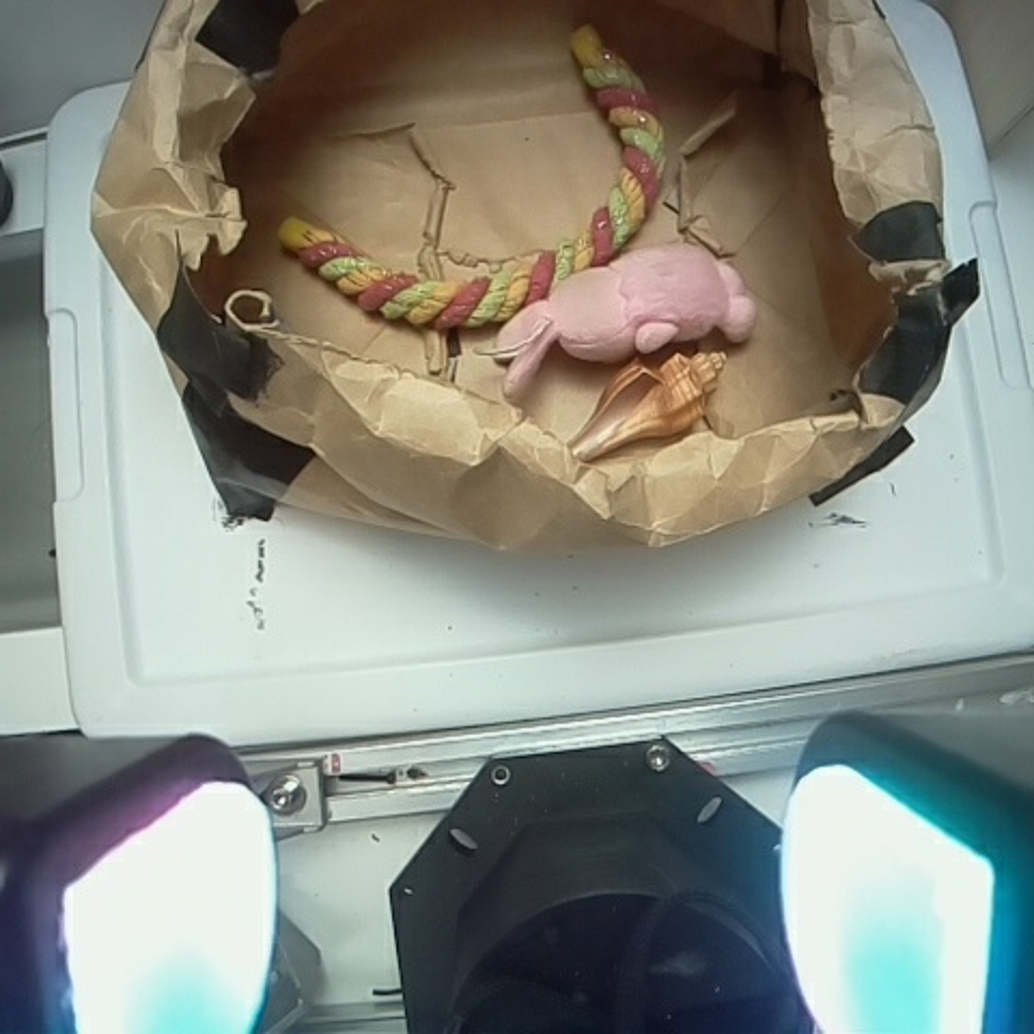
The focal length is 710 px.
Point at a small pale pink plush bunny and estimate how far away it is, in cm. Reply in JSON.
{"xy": [634, 306], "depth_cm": 25.8}
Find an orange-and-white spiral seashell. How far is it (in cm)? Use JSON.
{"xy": [653, 403], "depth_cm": 27.0}
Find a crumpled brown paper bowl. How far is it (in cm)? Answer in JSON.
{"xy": [496, 487], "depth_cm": 18.9}
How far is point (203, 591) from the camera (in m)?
0.287
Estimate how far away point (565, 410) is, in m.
0.285
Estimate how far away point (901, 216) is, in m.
0.189
